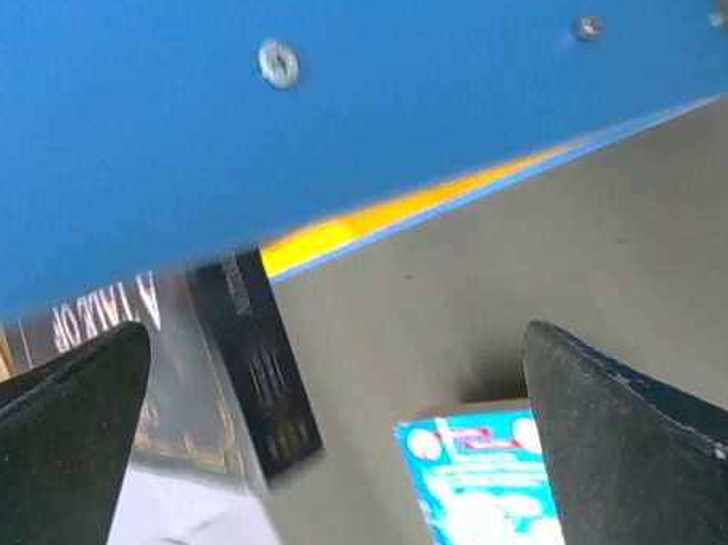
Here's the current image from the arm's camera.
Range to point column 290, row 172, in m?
0.14 m
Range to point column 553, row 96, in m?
0.20 m
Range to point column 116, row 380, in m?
0.13 m
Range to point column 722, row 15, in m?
0.30 m
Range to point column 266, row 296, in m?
0.16 m
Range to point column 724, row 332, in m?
0.35 m
